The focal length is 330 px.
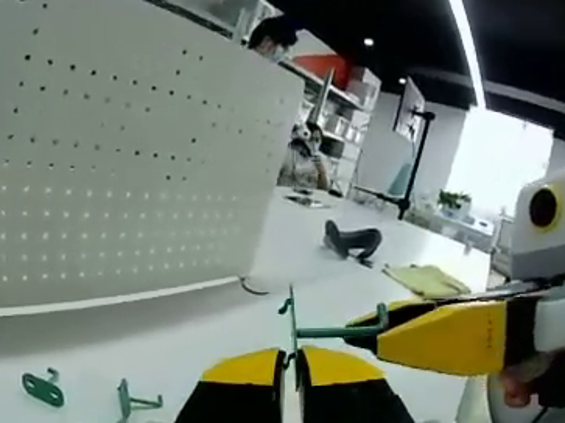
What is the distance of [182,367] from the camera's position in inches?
12.84

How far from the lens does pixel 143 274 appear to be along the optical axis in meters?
0.420

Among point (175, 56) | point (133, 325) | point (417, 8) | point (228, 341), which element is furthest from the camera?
point (417, 8)

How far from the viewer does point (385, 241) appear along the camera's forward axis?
1.218 meters

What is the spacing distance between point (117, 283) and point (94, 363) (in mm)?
132

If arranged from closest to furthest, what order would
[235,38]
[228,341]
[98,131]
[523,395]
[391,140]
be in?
[523,395], [98,131], [228,341], [235,38], [391,140]

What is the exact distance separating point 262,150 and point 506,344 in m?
0.463

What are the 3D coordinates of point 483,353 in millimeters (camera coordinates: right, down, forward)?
(70, 51, 92)

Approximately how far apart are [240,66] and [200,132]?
10.9 centimetres

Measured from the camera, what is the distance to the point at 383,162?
5.058m

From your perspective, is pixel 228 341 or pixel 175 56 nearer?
pixel 175 56

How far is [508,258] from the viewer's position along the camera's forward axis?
116.78 inches

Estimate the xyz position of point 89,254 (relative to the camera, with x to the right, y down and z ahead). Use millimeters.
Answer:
(-231, 54, 345)

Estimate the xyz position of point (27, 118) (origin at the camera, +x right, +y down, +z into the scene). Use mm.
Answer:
(-247, -85, 238)

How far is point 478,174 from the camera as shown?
4.658 m

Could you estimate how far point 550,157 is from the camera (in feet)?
13.107

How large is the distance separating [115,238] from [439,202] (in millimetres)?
3963

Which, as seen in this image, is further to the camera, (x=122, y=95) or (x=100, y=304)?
(x=100, y=304)

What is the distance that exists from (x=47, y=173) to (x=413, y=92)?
2.140 metres

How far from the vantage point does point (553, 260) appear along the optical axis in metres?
0.137

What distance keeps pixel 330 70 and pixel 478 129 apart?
2.931 m

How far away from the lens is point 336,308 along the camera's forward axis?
0.579 m

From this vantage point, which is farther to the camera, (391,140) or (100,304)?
(391,140)
